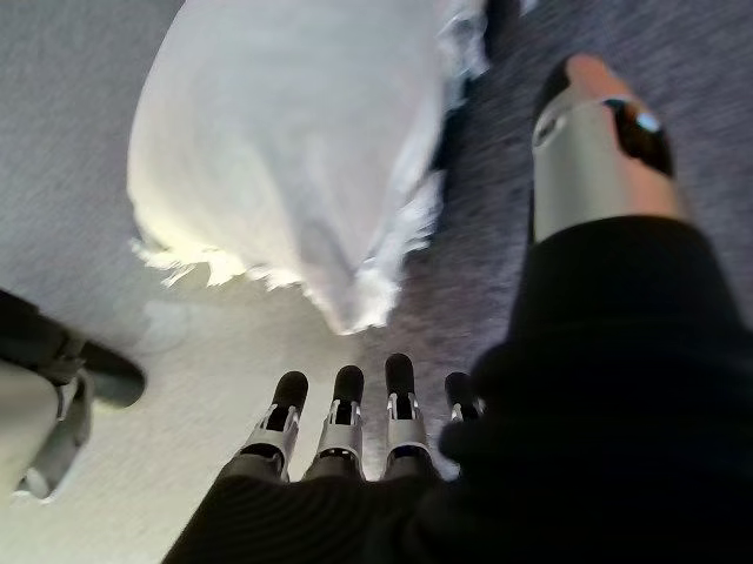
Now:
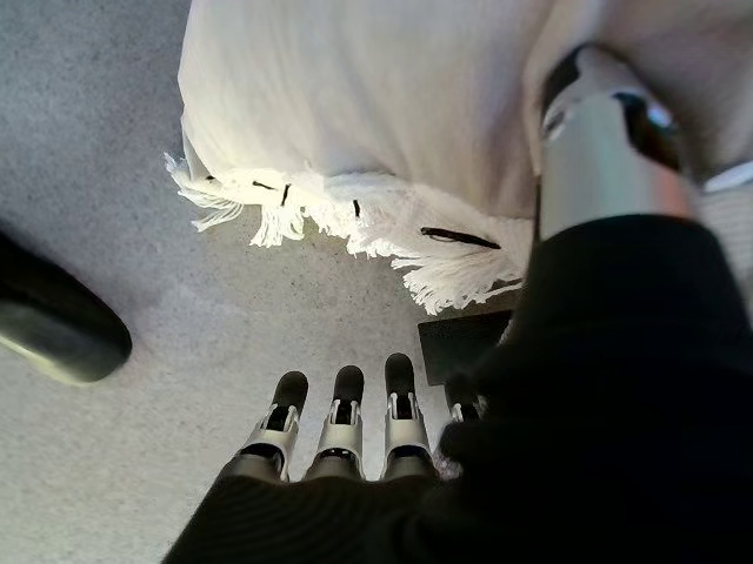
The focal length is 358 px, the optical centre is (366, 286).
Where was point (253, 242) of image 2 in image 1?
[209, 284]
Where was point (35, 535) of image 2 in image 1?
[115, 524]
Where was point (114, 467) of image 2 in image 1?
[157, 462]
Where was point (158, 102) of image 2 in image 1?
[113, 205]
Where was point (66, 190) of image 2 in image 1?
[66, 284]
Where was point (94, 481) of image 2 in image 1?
[146, 475]
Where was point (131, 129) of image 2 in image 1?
[99, 229]
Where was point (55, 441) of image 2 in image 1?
[111, 456]
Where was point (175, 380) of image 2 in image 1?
[183, 392]
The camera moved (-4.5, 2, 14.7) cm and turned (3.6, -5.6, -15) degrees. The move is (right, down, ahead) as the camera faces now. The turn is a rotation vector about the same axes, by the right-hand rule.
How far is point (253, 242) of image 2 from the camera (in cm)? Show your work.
Same point in image 1: (209, 284)
Lens distortion: small
With the camera's turn undone = (209, 284) rotated by (-3.6, 5.6, 15) degrees = (252, 271)
Parallax in y = 271 - 242 = 29 px
Pixels from centre = 271 - 286 = -15 px
Depth = (focal length * move down - pixels from centre * move ahead) / parallax = (358 * 2 - (-15) * 14.7) / 29 = (716 - (-220.5)) / 29 = 936.5 / 29 = 32.3 cm
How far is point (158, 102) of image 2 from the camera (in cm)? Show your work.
Same point in image 1: (113, 205)
Lens distortion: small
With the camera's turn undone = (113, 205) rotated by (-3.6, 5.6, 15) degrees = (189, 179)
Parallax in y = 179 - 102 = 77 px
Pixels from centre = 179 - 286 = -107 px
Depth = (focal length * move down - pixels from centre * move ahead) / parallax = (358 * 2 - (-107) * 14.7) / 77 = (716 - (-1572.9)) / 77 = 2288.9 / 77 = 29.7 cm
